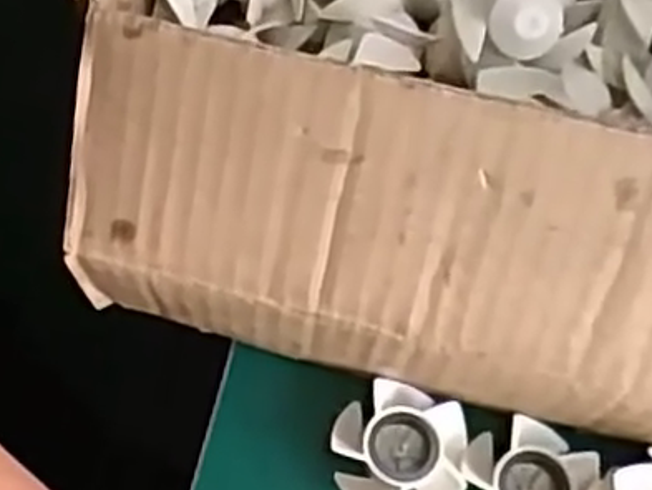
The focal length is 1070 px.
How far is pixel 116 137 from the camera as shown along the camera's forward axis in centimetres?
30.6

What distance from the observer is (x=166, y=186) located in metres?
0.309

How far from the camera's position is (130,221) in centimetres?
31.7

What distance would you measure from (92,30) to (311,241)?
8.6 cm

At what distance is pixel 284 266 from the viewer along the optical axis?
1.034 ft

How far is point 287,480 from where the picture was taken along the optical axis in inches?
14.43

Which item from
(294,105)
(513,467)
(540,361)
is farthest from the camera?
(513,467)

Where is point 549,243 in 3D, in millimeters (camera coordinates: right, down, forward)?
(60, -1, 298)

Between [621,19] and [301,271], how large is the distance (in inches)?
5.86

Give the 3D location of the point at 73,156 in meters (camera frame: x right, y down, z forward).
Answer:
(-0.074, -0.026, 0.311)

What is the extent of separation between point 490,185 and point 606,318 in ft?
0.167

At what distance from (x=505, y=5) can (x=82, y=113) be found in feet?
0.474

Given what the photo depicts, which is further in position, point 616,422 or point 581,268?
point 616,422

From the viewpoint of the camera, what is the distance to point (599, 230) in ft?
0.964

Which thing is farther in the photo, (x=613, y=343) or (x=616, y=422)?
(x=616, y=422)

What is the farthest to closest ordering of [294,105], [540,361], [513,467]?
[513,467] → [540,361] → [294,105]

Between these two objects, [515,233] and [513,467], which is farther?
[513,467]

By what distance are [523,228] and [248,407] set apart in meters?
0.124

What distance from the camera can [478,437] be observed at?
372 millimetres

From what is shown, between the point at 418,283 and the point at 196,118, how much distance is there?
0.078 m

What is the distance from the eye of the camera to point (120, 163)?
1.015 ft

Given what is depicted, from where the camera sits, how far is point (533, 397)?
340 mm

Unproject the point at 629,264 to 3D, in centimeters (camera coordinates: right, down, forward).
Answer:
(8.0, 0.5, 29.7)
